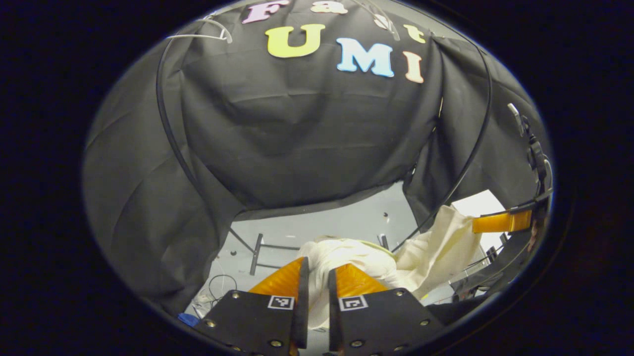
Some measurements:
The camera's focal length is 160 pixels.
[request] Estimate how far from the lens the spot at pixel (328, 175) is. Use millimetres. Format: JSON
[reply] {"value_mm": 1150}
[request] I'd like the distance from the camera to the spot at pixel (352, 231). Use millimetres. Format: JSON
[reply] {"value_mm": 1173}
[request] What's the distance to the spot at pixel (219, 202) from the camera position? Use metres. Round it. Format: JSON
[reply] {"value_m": 1.02}
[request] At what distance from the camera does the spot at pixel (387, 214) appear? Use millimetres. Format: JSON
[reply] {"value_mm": 1267}
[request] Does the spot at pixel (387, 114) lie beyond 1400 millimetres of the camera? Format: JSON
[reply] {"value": false}
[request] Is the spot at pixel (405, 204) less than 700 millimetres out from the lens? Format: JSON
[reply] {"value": false}
